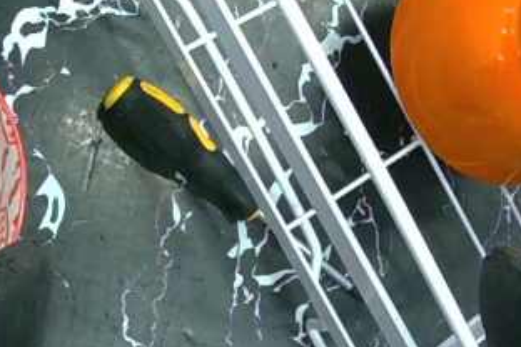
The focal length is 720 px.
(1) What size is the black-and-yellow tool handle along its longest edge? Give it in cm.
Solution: 8.3 centimeters
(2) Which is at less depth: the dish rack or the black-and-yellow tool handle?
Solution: the dish rack
